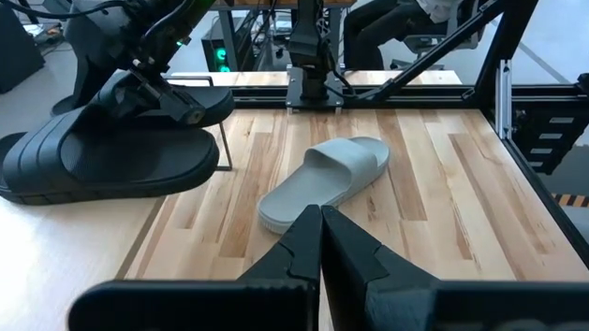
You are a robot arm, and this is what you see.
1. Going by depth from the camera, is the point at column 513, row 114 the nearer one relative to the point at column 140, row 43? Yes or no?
No.
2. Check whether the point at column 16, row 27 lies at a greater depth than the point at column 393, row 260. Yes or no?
Yes.
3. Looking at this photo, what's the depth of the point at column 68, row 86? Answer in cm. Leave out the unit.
271.7
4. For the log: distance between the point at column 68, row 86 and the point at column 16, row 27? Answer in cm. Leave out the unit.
76.3
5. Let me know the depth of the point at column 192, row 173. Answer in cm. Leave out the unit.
29.0
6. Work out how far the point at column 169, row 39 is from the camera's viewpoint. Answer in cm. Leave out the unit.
32.0
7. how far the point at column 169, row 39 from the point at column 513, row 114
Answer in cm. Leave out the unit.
71.3
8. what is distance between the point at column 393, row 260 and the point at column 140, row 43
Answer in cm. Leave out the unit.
33.8
